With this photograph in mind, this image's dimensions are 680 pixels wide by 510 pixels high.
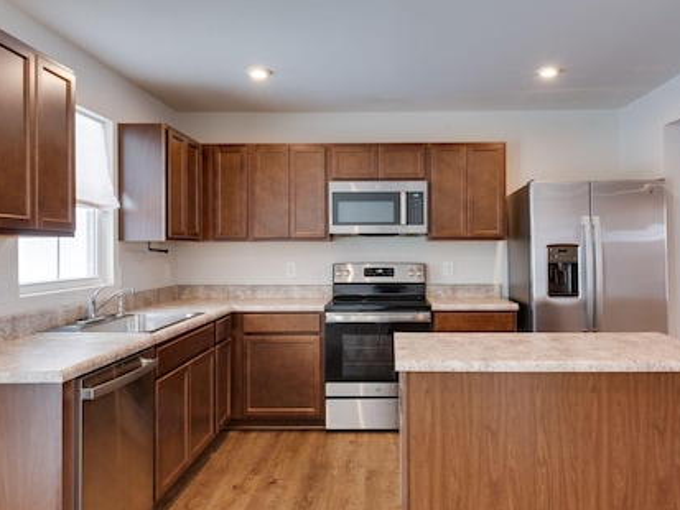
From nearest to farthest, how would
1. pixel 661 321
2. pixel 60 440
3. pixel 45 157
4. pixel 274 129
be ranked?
pixel 60 440
pixel 45 157
pixel 661 321
pixel 274 129

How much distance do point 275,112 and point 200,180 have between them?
34.8 inches

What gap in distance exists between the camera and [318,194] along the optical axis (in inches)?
149

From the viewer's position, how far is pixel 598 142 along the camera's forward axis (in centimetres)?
383

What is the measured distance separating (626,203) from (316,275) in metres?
2.46

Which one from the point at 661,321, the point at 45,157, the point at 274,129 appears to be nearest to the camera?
the point at 45,157

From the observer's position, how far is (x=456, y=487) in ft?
5.39

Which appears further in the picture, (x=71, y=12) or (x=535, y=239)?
(x=535, y=239)

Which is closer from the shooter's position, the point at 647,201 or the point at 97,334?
the point at 97,334

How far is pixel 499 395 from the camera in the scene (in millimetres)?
1633

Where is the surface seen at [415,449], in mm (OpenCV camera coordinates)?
(280, 704, 1659)

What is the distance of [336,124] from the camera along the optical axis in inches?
161

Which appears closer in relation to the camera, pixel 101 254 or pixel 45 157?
pixel 45 157

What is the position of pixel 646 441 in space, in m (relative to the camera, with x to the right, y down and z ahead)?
(1.10, 0.67, 1.56)

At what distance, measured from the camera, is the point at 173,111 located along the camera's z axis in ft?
13.7

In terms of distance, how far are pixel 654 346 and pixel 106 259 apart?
10.2ft

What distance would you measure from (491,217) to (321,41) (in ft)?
6.19

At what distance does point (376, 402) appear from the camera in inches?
135

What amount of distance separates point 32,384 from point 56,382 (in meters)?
0.09

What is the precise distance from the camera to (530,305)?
124 inches

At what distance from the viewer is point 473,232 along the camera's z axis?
3.67 metres

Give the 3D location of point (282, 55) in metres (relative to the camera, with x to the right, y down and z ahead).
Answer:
(-0.33, -1.20, 2.85)

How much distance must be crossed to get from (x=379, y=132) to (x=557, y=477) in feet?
10.2
